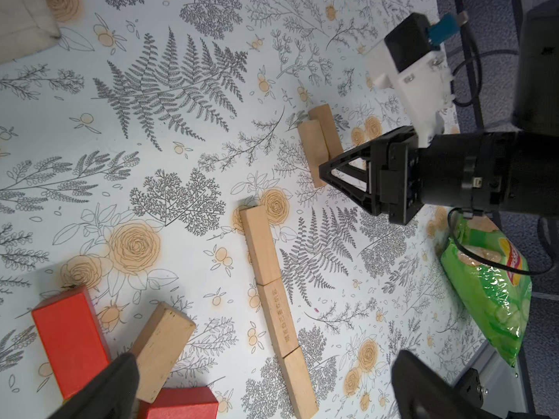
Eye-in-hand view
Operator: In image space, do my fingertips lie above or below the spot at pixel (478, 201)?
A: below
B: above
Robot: A
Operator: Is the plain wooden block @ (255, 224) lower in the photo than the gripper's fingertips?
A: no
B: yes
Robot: A
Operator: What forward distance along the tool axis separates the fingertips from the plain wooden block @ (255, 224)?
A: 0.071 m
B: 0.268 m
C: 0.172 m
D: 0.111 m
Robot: C
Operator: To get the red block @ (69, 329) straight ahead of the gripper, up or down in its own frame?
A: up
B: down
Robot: B
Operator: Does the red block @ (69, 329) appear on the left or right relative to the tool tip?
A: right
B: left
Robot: B
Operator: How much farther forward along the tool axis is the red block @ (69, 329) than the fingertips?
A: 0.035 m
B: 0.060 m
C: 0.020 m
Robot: B
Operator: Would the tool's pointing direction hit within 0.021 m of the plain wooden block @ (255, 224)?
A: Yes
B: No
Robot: B
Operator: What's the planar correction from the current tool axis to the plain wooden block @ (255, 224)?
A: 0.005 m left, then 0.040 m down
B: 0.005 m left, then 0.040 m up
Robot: A
